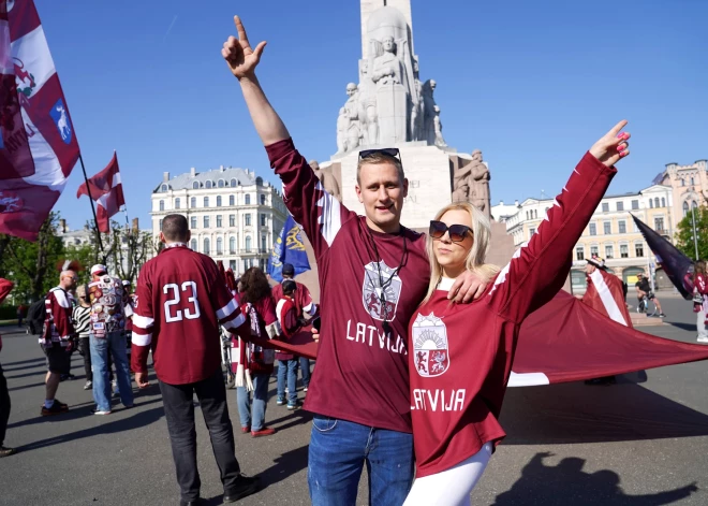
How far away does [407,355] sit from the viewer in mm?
2037

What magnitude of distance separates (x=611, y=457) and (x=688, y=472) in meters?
0.59

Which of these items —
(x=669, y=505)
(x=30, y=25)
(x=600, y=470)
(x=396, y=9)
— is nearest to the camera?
(x=669, y=505)

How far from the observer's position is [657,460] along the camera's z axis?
174 inches

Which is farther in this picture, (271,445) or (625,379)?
(625,379)

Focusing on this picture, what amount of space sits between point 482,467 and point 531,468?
286 cm

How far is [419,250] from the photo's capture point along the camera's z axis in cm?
220

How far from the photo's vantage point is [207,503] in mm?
3990

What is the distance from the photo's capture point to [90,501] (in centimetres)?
405

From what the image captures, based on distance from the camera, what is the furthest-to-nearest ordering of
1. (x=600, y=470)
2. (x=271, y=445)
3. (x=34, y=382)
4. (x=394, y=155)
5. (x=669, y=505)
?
(x=34, y=382)
(x=271, y=445)
(x=600, y=470)
(x=669, y=505)
(x=394, y=155)

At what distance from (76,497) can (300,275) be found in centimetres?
902

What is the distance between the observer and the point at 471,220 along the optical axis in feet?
6.90

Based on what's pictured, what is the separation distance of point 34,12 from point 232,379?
6.61 metres

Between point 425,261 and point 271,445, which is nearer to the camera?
point 425,261

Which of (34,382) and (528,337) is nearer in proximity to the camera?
(528,337)

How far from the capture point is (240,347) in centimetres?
563

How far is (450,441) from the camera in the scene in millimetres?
1855

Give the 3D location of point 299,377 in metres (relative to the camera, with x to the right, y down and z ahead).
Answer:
(-1.05, 2.40, 9.94)

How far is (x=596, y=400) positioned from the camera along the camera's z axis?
6.61 metres

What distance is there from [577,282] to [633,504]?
43.5m

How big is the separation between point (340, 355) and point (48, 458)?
488 cm

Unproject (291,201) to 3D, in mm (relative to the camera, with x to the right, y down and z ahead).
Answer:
(-268, -220, 2197)

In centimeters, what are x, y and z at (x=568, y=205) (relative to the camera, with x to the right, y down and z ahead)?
(71, -16, 172)
